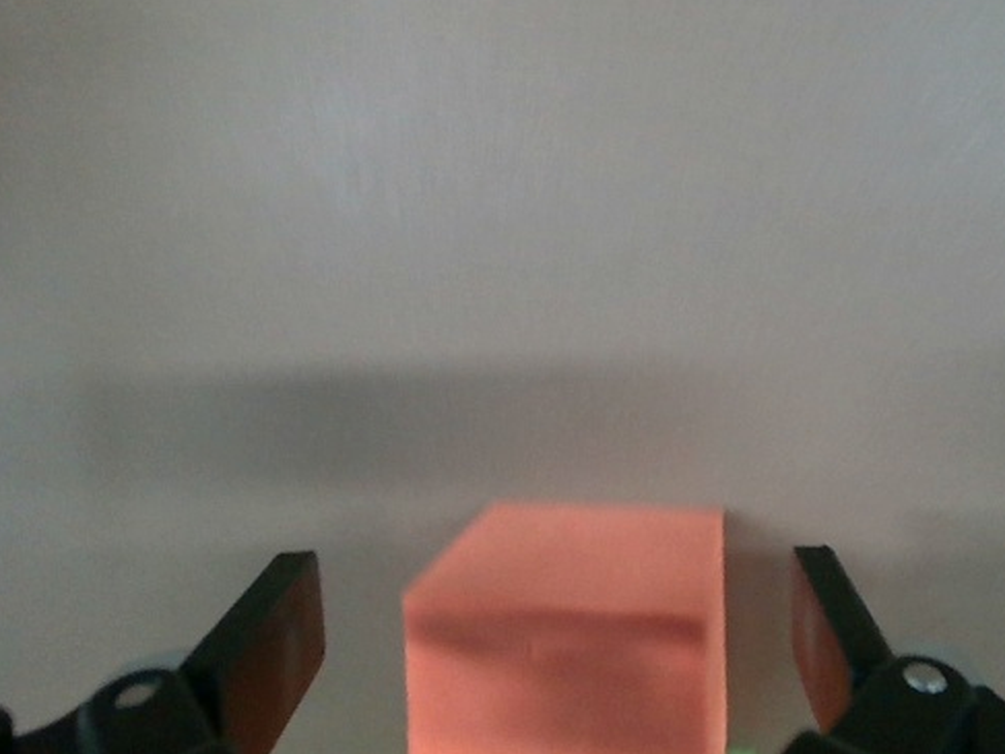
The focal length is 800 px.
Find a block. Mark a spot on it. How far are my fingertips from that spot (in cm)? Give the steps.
Where the fingertips would meet: at (559, 558), depth ≈ 16.4 cm
Block: at (568, 624), depth ≈ 14.7 cm
Ahead = object depth - fingertip depth = 14.7 - 16.4 = -1.7 cm
Right of the fingertips ≈ 0.3 cm
Down from the fingertips ≈ 0.6 cm
Straight-line distance = √(ahead² + right² + down²) = √((-1.7)² + 0.3² + 0.6²) = 1.8 cm
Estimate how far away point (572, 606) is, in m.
0.152
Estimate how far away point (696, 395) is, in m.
0.207
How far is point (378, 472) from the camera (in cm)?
22.4
